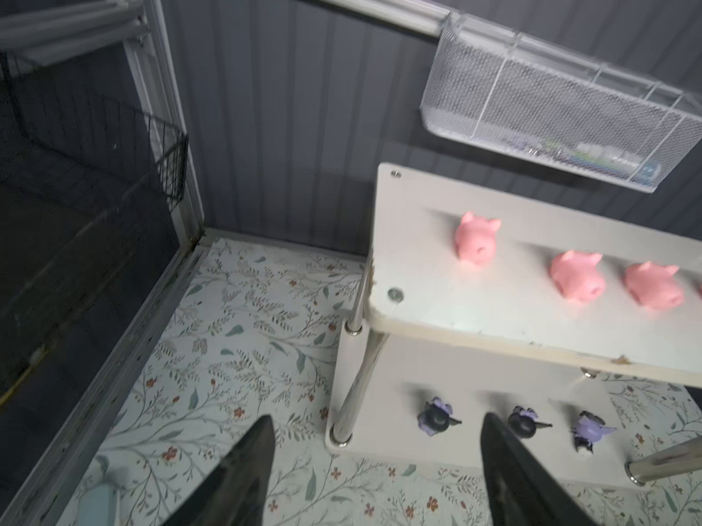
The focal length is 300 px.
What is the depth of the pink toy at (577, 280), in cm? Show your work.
Real span ≈ 3.8 cm
Edges: (575, 299), (581, 252)
Apparent span = √((581 − 575)² + (299 − 252)²) = 47 px
Depth = focal length × real span ÷ apparent span = 300 × 3.8 ÷ 47 = 24.3 cm
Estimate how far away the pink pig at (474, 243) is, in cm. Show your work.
Real span ≈ 3.6 cm
Edges: (470, 261), (482, 217)
Apparent span = √((482 − 470)² + (261 − 217)²) = 46 px
Depth = focal length × real span ÷ apparent span = 300 × 3.6 ÷ 46 = 23.5 cm
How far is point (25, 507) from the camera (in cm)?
36.0
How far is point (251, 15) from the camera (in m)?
0.439
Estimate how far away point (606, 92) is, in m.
0.382
